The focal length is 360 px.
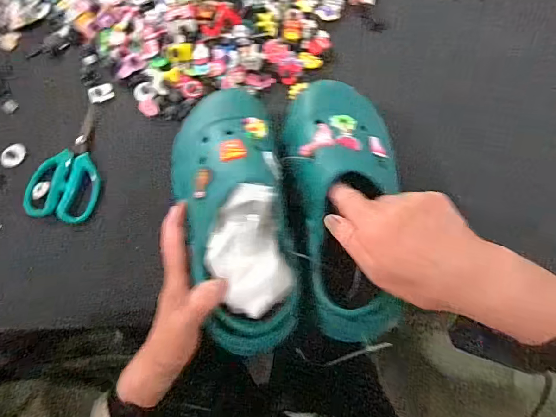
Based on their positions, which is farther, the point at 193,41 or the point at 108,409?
the point at 193,41

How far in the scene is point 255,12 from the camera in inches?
18.82

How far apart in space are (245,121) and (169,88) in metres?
0.164

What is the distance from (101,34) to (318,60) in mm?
294

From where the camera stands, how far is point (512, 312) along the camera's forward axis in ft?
0.855

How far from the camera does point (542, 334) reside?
25.6cm

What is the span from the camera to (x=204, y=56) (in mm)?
467

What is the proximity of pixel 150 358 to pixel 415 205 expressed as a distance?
262 mm

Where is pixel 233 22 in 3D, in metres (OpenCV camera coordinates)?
(-0.059, -0.242, 0.470)

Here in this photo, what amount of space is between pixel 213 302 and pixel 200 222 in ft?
0.234

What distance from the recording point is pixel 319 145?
0.343 metres

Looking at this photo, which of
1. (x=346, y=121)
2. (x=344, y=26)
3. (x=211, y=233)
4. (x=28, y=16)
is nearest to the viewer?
(x=211, y=233)

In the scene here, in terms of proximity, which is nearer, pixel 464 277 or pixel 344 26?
pixel 464 277

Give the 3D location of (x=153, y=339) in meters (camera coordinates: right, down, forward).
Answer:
(-0.114, 0.120, 0.327)

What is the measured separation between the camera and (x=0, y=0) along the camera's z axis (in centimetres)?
47.0

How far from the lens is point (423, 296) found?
26.0 centimetres

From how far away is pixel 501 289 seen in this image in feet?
0.852

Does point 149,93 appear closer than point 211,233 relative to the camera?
No

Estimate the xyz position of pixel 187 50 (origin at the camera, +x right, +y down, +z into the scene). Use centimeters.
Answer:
(-11.9, -20.5, 46.4)

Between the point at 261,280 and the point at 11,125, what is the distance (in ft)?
1.340

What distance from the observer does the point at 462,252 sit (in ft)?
0.845

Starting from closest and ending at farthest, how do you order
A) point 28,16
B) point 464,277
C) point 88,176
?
point 464,277 < point 88,176 < point 28,16

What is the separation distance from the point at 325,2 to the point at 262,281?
0.422m
